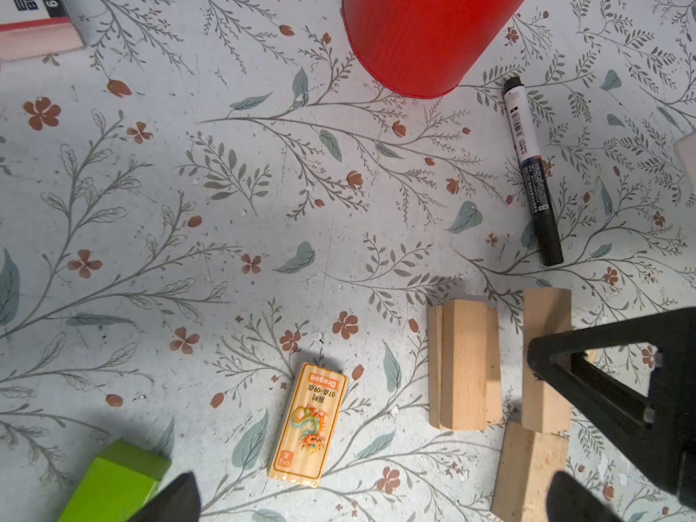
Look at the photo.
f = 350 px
[request] If you number the objects in this photo along a horizontal line so that the lime-green block at (x=98, y=500) gets a smaller number than the dragon-printed block at (x=307, y=427), do you start counting from the right or left?
[reply] Left.
[request] Of the two sideways gaps around the lime-green block at (x=98, y=500), is the gap to the left border the smaller one?
[reply] Yes.
